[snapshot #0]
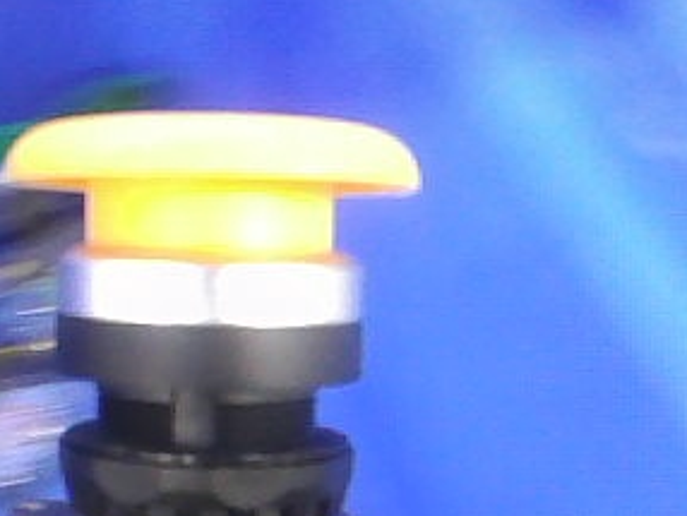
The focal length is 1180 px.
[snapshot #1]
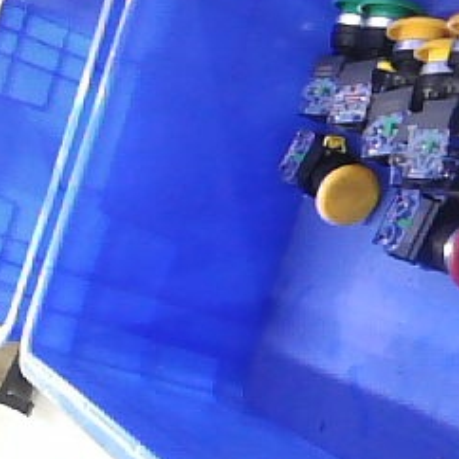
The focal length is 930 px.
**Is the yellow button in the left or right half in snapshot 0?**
Left

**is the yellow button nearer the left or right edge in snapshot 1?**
Right

